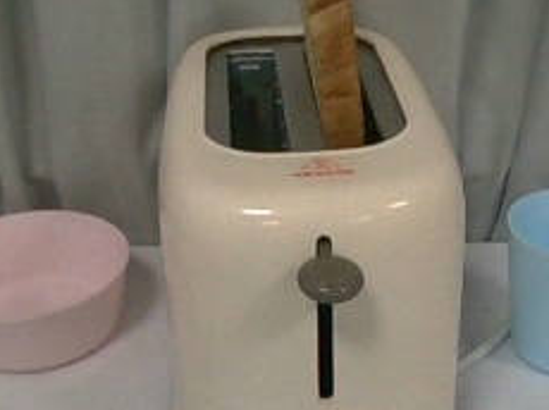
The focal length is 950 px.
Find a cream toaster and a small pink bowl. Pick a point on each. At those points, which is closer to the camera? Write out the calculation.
Cream toaster: pixel (311, 253), depth ≈ 36.3 cm
Small pink bowl: pixel (25, 289), depth ≈ 59.0 cm
Compare the depths: 36.3 < 59.0
Answer: cream toaster
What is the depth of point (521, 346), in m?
0.523
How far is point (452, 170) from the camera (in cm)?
38.7
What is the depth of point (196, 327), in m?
0.391
